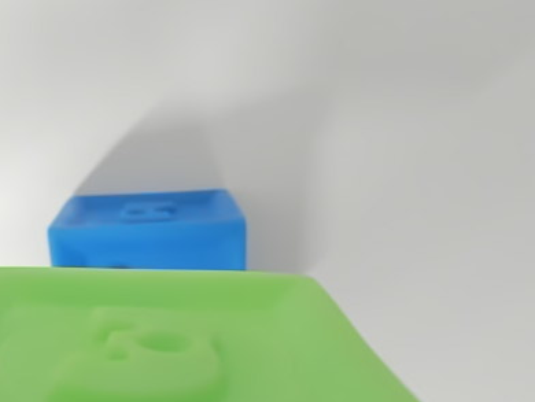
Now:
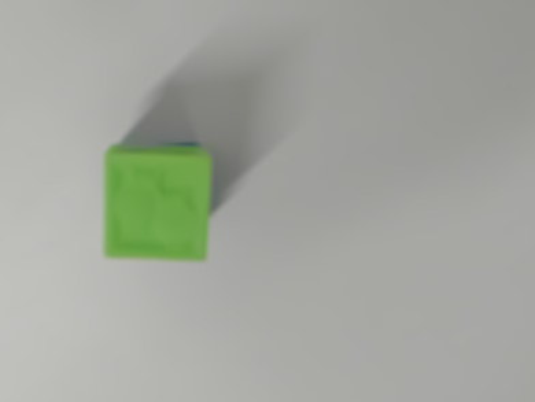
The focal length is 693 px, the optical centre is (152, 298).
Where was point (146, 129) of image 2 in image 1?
[128, 167]
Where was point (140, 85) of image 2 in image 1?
[116, 81]
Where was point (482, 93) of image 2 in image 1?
out of view
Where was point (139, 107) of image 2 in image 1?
[114, 124]
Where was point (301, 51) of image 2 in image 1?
[436, 12]
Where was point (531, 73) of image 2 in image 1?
out of view
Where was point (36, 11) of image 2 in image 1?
out of view
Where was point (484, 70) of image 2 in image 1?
out of view
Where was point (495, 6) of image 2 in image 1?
out of view
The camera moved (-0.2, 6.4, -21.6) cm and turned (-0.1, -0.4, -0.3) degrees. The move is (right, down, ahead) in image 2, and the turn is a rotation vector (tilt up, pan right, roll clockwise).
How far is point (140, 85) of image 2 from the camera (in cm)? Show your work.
In image 1: (116, 81)
Lens distortion: small
With the camera's turn undone = (116, 81) rotated by (0.1, 0.4, 0.3) degrees = (122, 80)
Parallax in x = 122 - 140 = -18 px
Pixels from centre = 122 - 152 = -30 px
Depth = (focal length × move right - pixels from centre × move ahead) / parallax = (693 × (-0.2) - (-30) × (-21.6)) / (-18) = (-138.6 - 648) / (-18) = -786.6 / (-18) = 43.7 cm
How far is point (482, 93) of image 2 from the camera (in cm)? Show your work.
In image 1: out of view, so can't triangulate
Estimated depth ≈ 43.8 cm
